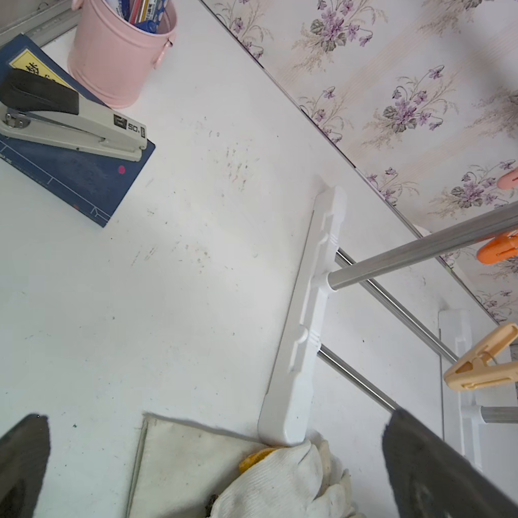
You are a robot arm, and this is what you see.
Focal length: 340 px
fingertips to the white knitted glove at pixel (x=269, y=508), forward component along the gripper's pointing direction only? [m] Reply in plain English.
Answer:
It's 0.115 m.
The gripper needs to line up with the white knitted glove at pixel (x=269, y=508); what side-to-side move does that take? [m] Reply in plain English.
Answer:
About 0.049 m right.
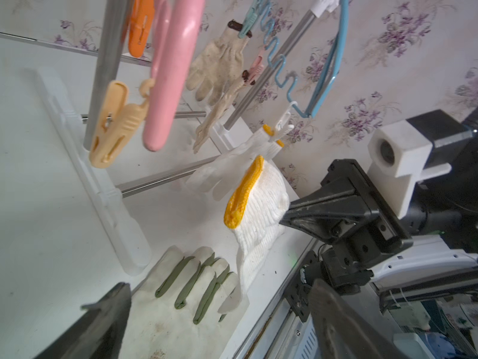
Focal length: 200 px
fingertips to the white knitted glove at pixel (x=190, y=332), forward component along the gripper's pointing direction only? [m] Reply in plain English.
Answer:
It's 0.106 m.
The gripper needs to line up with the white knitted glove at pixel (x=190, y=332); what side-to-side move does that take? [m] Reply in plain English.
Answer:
About 0.046 m left.
